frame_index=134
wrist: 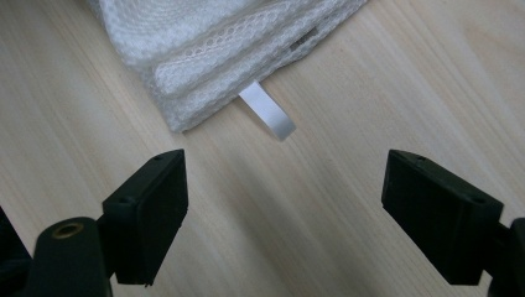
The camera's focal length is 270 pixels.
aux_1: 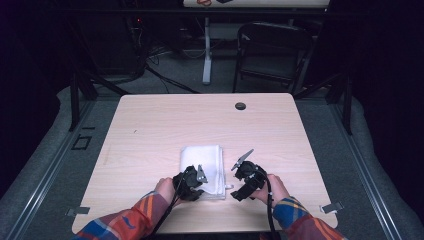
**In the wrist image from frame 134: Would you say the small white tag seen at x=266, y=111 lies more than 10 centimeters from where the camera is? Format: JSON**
{"value": true}

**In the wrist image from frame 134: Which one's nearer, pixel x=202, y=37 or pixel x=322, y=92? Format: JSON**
{"value": "pixel x=202, y=37"}

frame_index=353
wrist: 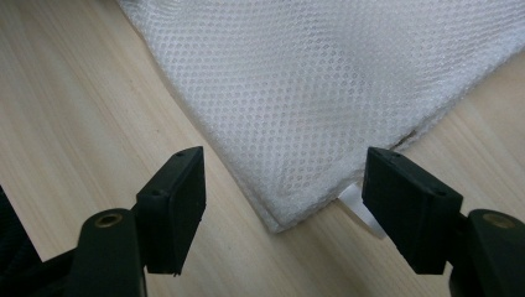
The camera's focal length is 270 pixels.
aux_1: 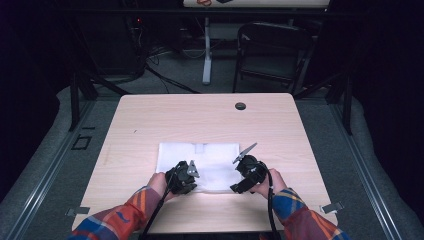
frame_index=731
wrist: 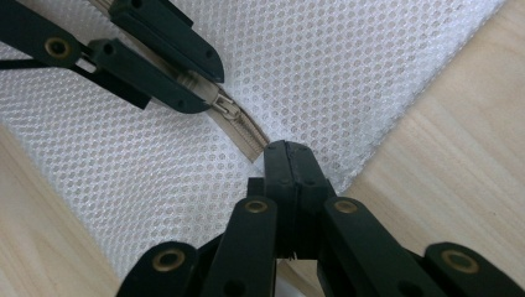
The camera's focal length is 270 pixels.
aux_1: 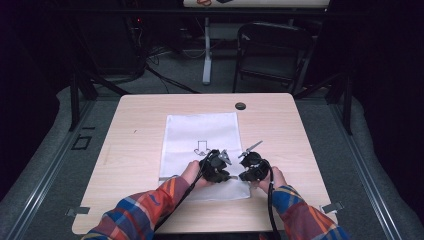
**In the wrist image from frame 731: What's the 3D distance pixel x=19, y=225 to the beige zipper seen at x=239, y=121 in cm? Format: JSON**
{"value_cm": 11.7}

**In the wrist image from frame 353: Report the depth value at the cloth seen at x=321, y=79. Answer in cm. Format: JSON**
{"value_cm": 14.5}

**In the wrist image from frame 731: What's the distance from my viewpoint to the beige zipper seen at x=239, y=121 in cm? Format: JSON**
{"value_cm": 11.6}

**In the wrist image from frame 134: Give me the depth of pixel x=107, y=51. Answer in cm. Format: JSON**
{"value_cm": 14.1}

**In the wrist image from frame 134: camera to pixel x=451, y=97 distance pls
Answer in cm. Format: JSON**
{"value_cm": 13.0}

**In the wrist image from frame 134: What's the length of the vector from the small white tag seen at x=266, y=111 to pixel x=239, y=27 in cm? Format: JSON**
{"value_cm": 4.0}

